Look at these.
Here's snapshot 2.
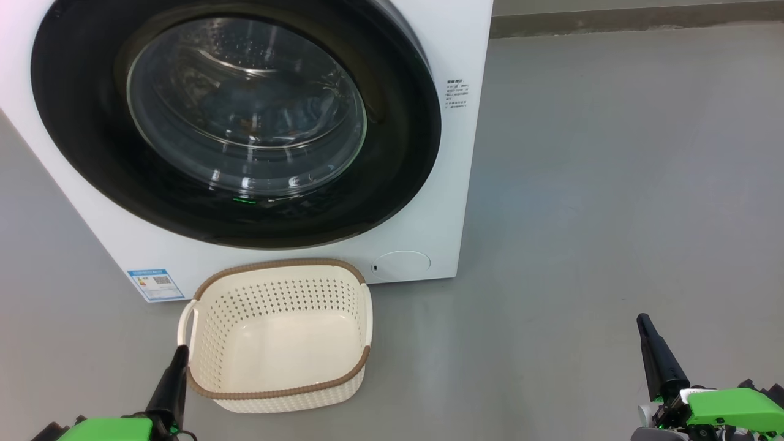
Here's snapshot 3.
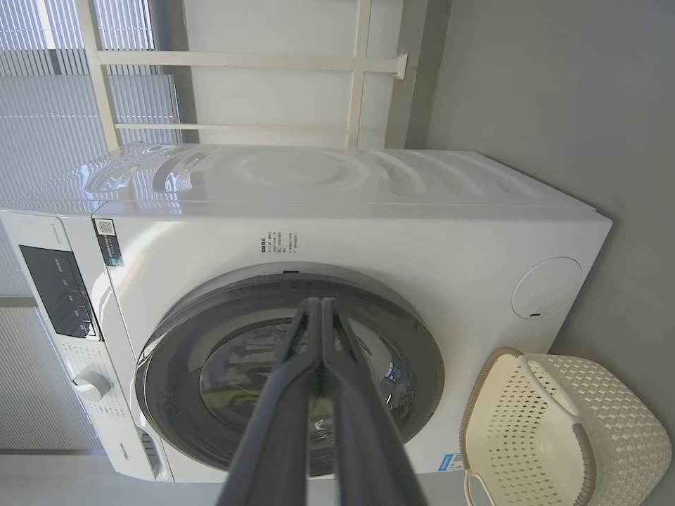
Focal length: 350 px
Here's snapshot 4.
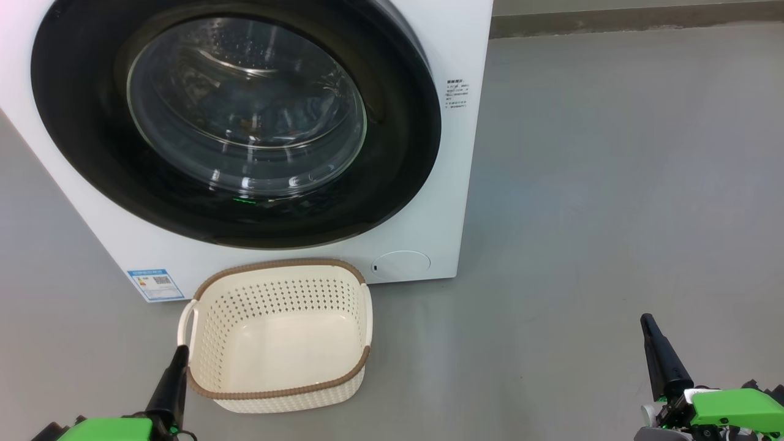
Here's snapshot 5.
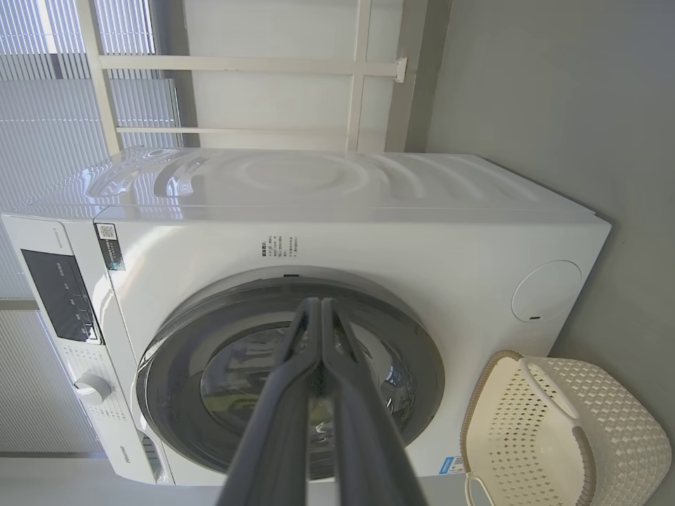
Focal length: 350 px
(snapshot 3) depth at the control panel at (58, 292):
16.4 inches.
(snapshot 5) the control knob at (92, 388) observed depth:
19.1 inches.
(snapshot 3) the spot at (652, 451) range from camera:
14.9 inches.
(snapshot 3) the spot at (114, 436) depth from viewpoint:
21.9 inches.
